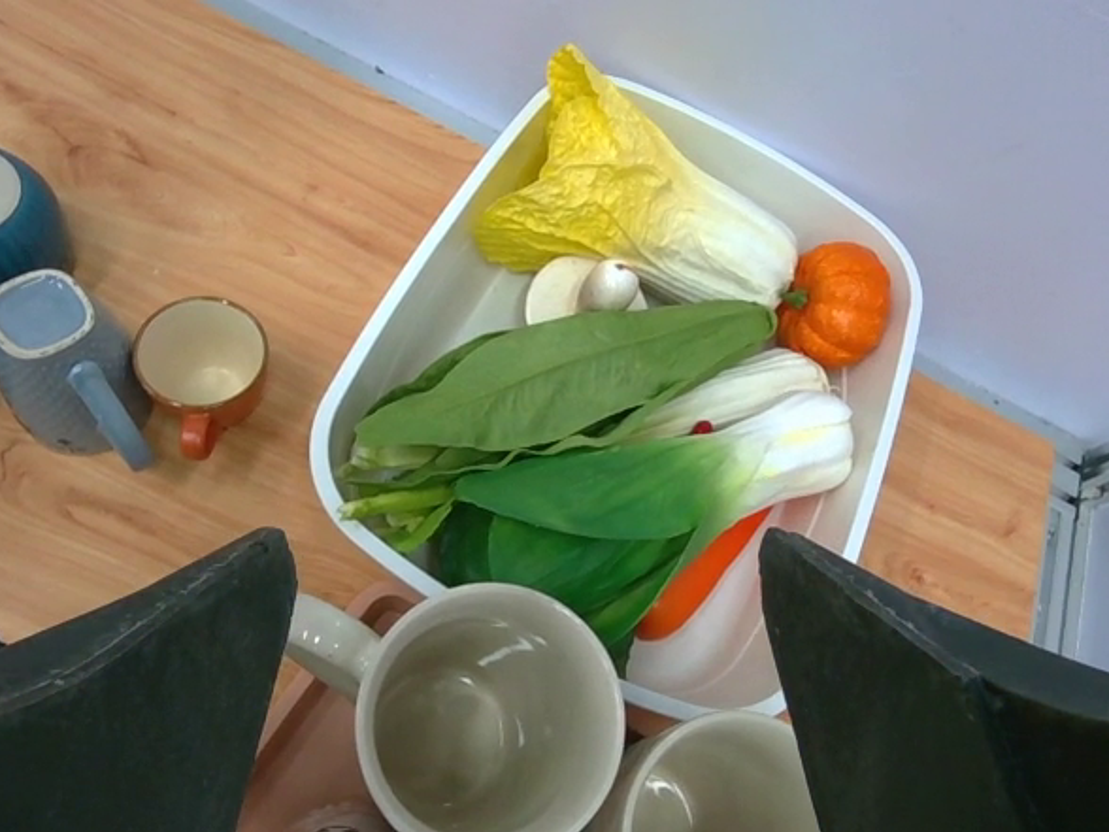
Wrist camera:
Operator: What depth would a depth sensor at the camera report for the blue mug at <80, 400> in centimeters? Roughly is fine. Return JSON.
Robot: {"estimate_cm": 38}
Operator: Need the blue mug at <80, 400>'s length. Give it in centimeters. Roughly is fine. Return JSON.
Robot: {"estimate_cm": 10}
